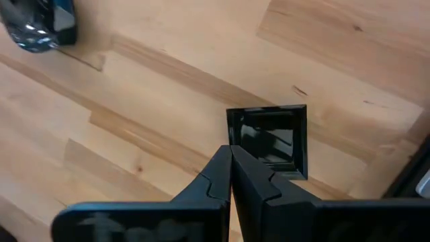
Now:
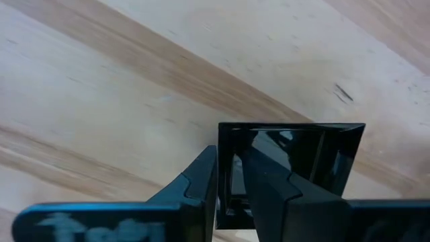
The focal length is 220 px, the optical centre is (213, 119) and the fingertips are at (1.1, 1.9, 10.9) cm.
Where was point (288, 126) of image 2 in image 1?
[266, 109]
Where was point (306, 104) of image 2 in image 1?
[275, 97]
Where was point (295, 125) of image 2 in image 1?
[269, 108]
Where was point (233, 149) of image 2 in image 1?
[238, 125]
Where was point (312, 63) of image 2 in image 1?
[276, 75]
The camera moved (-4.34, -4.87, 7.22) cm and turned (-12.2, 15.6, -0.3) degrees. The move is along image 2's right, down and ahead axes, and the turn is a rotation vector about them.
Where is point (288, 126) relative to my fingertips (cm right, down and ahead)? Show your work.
Same point in image 1: (266, 109)
Lens distortion: small
Corrected for the turn = (266, 109) rotated by (12.2, -15.6, 0.3) degrees = (206, 62)
Shift in x = 206 − 288 = -82 px
Pixels from centre = 206 − 213 = -7 px
Depth = (focal length × move right − pixels from centre × move ahead) / shift = (220 × (-4.34) − (-7) × 7.22) / (-82) = (-954.8 − (-50.54)) / (-82) = -904.26 / (-82) = 11.0 cm
Right of the camera = (x − centre x) × depth / focal length = (288 − 213) × 11.0 / 220 = 3.8 cm
Down from the camera = (y − centre y) × depth / focal length = (126 − 119) × 11.0 / 220 = 0.3 cm
Offset = (right, down, depth) − fingertips = (3.8, 0.3, 11.0) − (1.1, 1.9, 10.9) = (2.7, -1.6, 0.1) cm
Between the fingers? maybe
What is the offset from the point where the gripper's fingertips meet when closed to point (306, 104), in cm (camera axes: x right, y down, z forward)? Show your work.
Same point in image 1: (275, 97)
Lens distortion: small
Corrected for the turn = (275, 97) rotated by (12.2, -15.6, 0.3) degrees = (215, 50)
Shift in x = 215 − 306 = -91 px
Pixels from centre = 215 − 213 = 2 px
Depth = (focal length × move right − pixels from centre × move ahead) / shift = (220 × (-4.34) − 2 × 7.22) / (-91) = (-954.8 − 14.44) / (-91) = -969.24 / (-91) = 10.7 cm
Right of the camera = (x − centre x) × depth / focal length = (306 − 213) × 10.7 / 220 = 4.5 cm
Down from the camera = (y − centre y) × depth / focal length = (104 − 119) × 10.7 / 220 = -0.7 cm
Offset = (right, down, depth) − fingertips = (4.5, -0.7, 10.7) − (1.1, 1.9, 10.9) = (3.4, -2.6, -0.2) cm
Between the fingers? no
